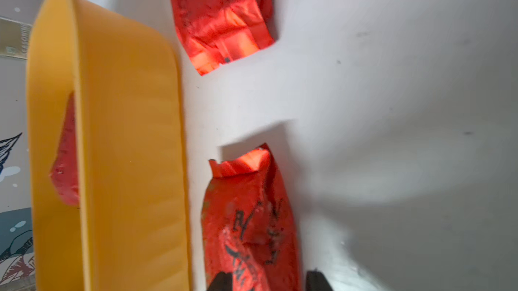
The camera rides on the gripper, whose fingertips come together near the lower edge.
Prompt: Which way, and how far, should the hand shift sideways to be centered on the shallow yellow-orange plastic storage box seen at column 112, row 263?
Response: 8 centimetres left

Prompt: distance camera the shallow yellow-orange plastic storage box seen at column 112, row 263
Response: 13 centimetres

